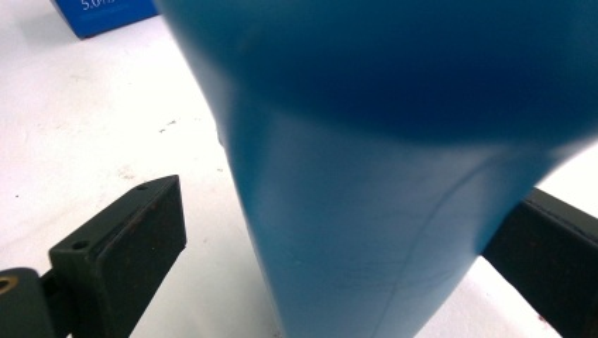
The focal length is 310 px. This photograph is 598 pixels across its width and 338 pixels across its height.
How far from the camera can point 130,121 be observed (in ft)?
0.80

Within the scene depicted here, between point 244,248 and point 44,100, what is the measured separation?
232 mm

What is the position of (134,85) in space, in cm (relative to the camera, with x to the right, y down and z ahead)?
(-14.7, -7.5, 27.4)

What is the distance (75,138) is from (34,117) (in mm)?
52

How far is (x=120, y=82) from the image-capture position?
277mm

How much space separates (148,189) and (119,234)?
2.0 cm

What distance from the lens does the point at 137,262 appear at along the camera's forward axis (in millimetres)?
70

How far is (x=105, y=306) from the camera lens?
0.06 meters

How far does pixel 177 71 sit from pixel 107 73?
65mm

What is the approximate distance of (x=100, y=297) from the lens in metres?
0.06

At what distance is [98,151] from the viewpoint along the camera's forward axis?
0.735 feet

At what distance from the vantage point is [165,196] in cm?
8.2

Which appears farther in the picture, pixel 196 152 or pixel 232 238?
pixel 196 152

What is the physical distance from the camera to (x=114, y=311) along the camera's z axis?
0.205 feet

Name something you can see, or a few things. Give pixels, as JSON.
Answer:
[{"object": "bottle", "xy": [367, 175]}]

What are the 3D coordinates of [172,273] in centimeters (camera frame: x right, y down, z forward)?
(-6.8, 5.7, 16.6)

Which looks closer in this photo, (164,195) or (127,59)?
(164,195)

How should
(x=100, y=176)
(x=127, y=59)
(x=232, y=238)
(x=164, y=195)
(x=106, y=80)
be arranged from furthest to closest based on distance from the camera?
(x=127, y=59) → (x=106, y=80) → (x=100, y=176) → (x=232, y=238) → (x=164, y=195)
